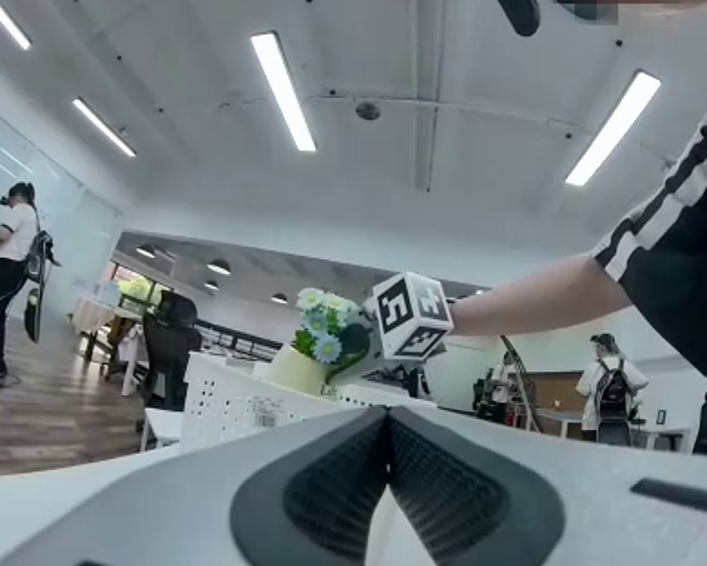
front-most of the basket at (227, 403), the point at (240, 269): basket at (227, 403)
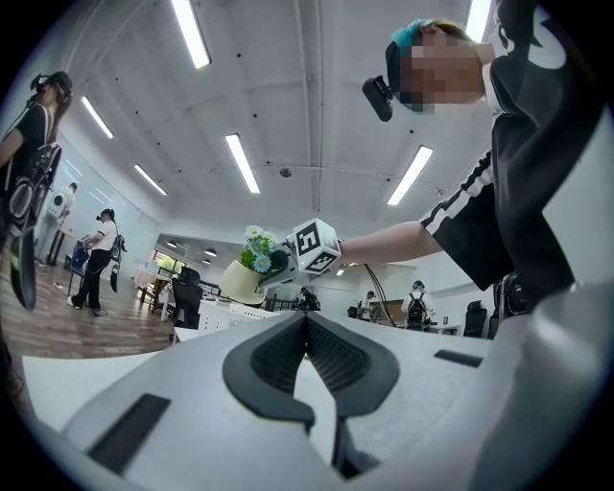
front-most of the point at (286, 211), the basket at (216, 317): basket at (216, 317)
